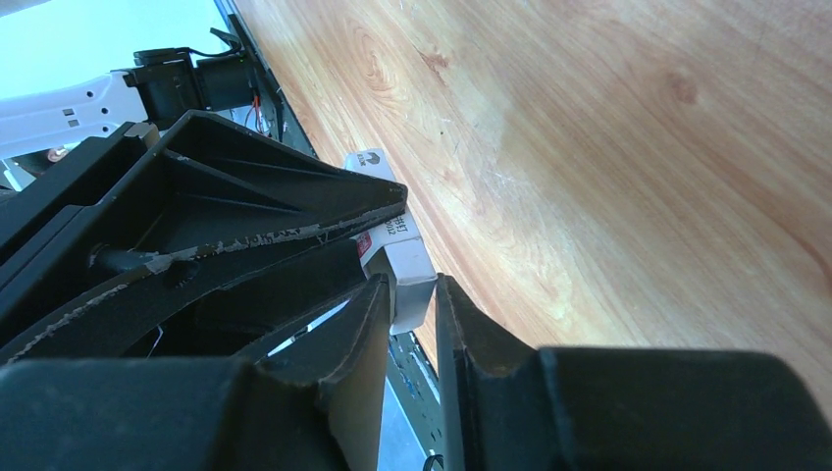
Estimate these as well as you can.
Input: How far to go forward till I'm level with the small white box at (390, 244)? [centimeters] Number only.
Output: 1.2
